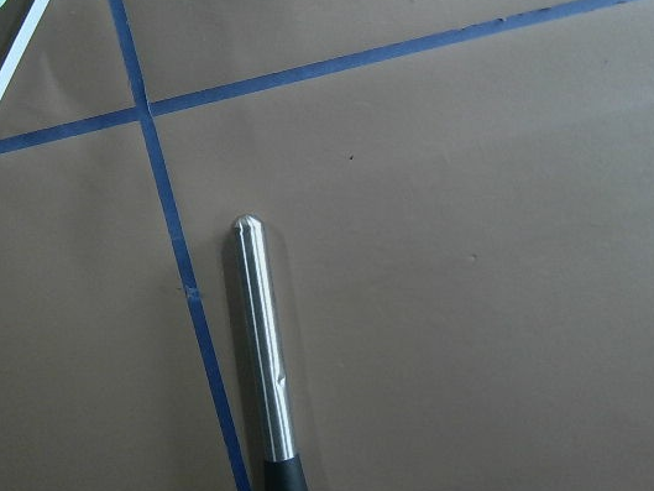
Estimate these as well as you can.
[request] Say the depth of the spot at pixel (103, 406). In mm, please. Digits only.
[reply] 412
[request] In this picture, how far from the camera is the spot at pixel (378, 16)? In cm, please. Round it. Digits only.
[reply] 41
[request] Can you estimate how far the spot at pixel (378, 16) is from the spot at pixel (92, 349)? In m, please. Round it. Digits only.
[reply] 0.31
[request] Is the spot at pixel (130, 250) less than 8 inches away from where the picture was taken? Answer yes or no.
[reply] No.
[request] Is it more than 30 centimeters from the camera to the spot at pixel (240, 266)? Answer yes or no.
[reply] Yes.
